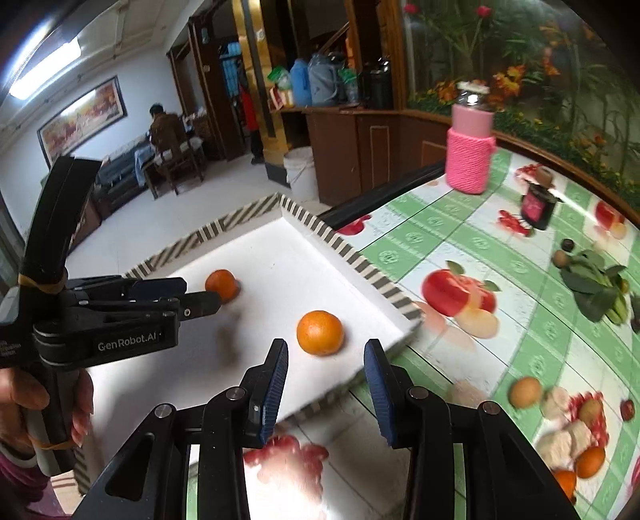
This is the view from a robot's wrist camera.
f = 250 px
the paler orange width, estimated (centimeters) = 4
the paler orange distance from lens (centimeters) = 17
